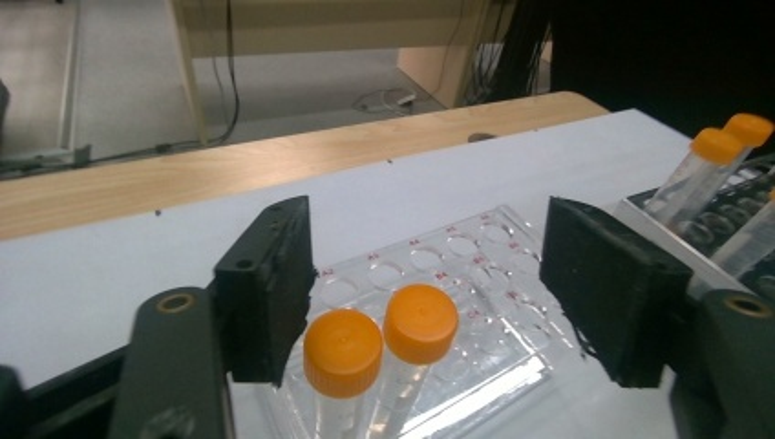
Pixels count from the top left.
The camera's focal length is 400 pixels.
(1) please estimate depth for the orange-capped tube at (421,315)
I need it in cm. Return JSON.
Solution: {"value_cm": 11.1}
(2) please estimate depth for the orange cap at (342,339)
I need it in cm. Return JSON.
Solution: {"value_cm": 10.2}
(3) Does a 5 cm opening suffice to grasp the orange cap at (342,339) across its width? Return JSON.
Solution: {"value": true}
